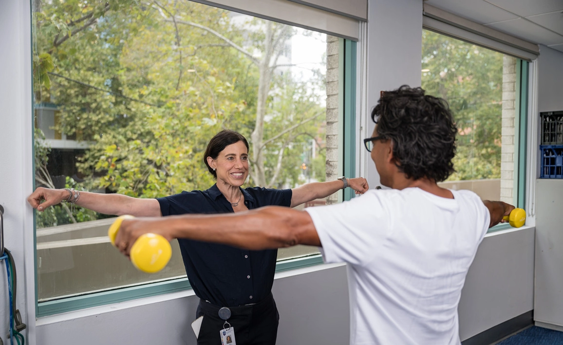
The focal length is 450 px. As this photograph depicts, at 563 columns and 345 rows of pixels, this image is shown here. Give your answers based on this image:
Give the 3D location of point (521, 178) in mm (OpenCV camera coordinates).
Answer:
(2269, 58, 4262)

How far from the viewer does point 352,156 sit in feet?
9.30

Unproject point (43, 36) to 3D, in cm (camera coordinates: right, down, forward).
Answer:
(-112, -64, 212)

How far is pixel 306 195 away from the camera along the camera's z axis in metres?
2.06

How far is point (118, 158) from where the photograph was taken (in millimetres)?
4355

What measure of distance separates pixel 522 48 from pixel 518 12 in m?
0.84

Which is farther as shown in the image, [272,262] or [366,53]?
[366,53]

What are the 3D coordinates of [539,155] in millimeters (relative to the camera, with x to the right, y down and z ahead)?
(2423, -162, 4234)

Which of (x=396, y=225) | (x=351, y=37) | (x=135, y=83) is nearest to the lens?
(x=396, y=225)

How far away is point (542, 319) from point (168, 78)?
14.7 ft

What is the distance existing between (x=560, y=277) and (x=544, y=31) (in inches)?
84.1

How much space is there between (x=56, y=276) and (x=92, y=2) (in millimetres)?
2087

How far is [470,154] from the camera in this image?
4691 millimetres

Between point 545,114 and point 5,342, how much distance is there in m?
4.42

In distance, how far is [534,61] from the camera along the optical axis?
165 inches

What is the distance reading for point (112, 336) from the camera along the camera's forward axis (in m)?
1.82

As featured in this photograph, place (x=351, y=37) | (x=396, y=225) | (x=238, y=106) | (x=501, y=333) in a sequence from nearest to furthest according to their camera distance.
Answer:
(x=396, y=225), (x=351, y=37), (x=501, y=333), (x=238, y=106)

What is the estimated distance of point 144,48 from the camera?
477 centimetres

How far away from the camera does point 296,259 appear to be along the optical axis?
104 inches

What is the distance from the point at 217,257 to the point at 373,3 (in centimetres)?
186

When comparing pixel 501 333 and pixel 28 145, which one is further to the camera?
pixel 501 333

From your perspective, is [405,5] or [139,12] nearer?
[405,5]

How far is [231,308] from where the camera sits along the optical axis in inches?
68.9
